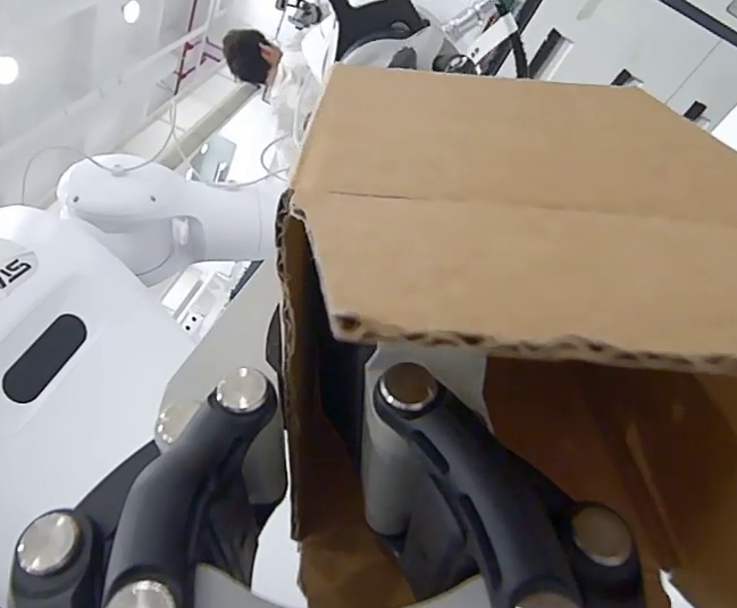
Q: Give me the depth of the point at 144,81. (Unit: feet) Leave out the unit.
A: 18
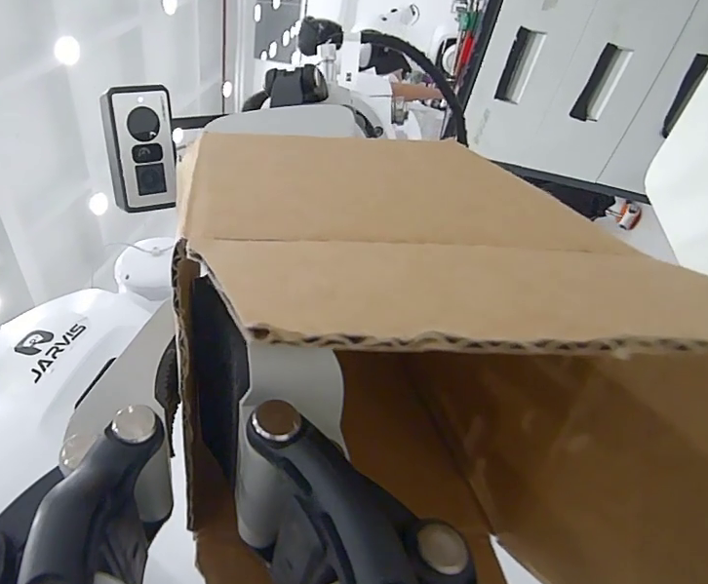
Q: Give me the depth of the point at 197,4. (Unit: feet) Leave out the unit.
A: 18
